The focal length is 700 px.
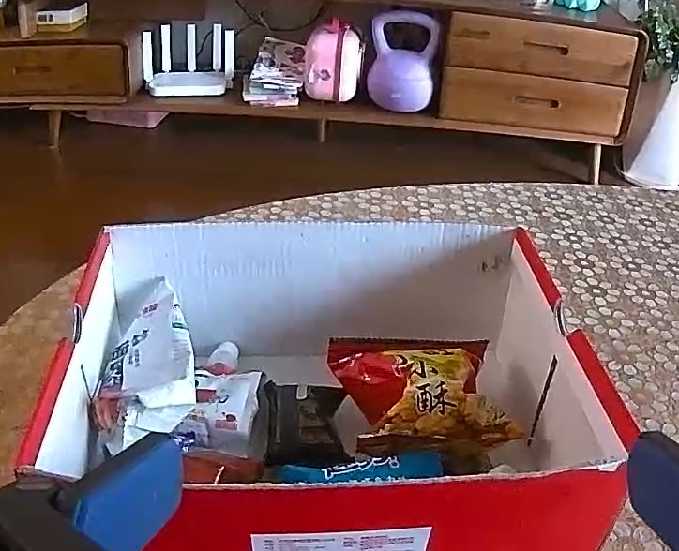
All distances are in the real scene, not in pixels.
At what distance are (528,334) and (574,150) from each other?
1.743 m

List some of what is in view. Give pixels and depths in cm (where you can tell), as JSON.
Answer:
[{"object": "dark packet", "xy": [307, 421], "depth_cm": 40.8}, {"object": "wooden TV cabinet", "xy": [289, 111], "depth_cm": 181.9}, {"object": "red cardboard box", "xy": [356, 542], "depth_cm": 29.8}, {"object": "blue packet", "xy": [356, 470]}]

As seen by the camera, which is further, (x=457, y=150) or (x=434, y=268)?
(x=457, y=150)

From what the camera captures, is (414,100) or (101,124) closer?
(414,100)

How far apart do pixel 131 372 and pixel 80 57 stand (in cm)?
160.7

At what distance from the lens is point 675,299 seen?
0.586m

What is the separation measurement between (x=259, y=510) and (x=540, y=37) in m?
1.629

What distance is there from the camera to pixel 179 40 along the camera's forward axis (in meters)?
1.882

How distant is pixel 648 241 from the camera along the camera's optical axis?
671mm

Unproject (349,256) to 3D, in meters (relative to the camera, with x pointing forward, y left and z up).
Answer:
(0.464, -0.006, 0.013)

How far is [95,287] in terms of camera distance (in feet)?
1.300

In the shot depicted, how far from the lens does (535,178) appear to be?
6.176 ft

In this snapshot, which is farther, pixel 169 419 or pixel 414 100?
pixel 414 100

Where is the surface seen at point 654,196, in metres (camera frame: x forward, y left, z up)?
(0.762, -0.366, 0.093)

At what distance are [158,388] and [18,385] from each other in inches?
6.49

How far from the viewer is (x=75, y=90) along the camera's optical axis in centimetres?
180.7

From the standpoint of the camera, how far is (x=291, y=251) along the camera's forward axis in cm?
45.9

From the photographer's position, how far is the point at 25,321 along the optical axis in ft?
1.713
